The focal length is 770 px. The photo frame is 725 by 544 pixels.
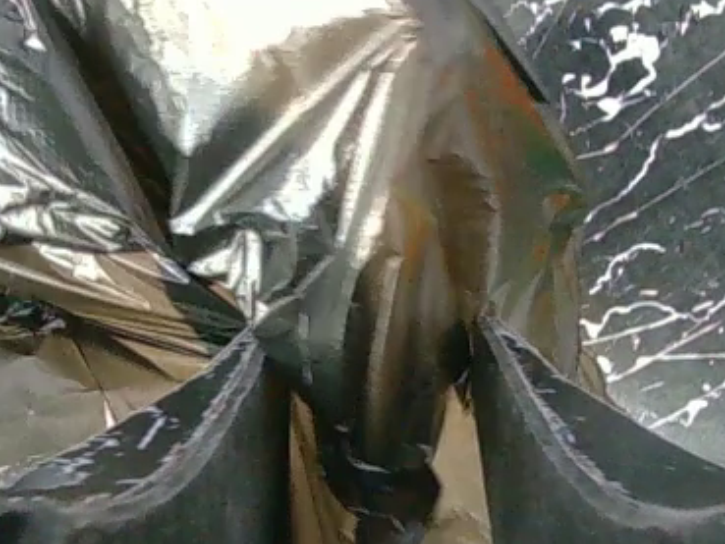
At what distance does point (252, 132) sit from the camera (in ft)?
0.41

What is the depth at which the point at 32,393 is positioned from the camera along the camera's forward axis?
0.516ft

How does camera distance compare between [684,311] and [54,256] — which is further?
[684,311]

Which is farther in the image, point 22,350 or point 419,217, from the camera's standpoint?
point 22,350

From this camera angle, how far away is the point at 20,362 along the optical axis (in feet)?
0.52

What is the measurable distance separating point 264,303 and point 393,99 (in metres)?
0.04

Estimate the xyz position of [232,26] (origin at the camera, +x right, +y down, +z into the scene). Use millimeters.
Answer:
(-21, -41, 126)

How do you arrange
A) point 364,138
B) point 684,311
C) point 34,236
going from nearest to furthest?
1. point 364,138
2. point 34,236
3. point 684,311

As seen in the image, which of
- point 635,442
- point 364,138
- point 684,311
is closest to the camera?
point 635,442

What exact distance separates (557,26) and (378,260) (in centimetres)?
28.8

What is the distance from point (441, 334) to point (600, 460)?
0.172 feet

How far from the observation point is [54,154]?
0.475ft

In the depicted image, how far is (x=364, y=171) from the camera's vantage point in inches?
4.62

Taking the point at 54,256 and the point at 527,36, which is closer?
the point at 54,256

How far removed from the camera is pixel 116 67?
14.0cm

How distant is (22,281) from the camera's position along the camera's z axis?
0.486 feet

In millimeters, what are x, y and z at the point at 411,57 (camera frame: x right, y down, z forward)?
(8, -33, 118)

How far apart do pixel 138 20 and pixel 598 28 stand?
0.28 metres

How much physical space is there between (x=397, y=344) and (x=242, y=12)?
0.196 ft

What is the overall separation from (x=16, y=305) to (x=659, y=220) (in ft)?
0.94

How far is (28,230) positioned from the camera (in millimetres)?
145

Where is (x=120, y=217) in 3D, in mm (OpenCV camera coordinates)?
(-45, -10, 146)

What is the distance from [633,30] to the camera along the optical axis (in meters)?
0.35
